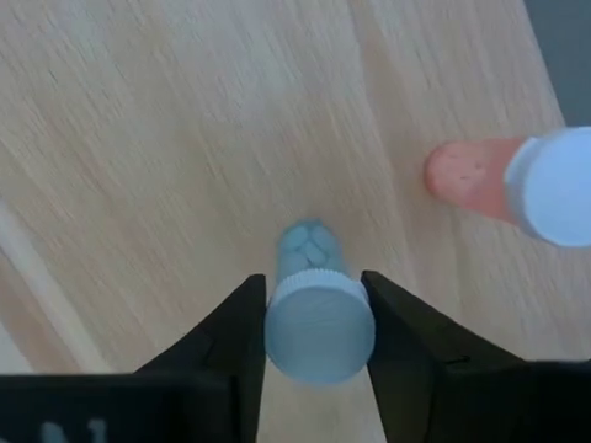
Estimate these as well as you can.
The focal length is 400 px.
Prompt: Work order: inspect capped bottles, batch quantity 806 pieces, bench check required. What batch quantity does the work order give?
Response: The work order gives a batch quantity of 806 pieces.

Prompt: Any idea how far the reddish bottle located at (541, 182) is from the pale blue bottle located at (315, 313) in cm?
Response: 5.6 cm

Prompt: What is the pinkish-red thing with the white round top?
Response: It looks like a small bottle with a white cap.

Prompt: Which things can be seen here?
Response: Two capped bottles, a black gripper, a wooden surface

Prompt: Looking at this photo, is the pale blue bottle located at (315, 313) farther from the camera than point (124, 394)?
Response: yes

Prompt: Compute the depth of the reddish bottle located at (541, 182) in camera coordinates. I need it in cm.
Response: 9.0 cm

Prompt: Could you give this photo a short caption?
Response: Gripper reaching around a capped bottle

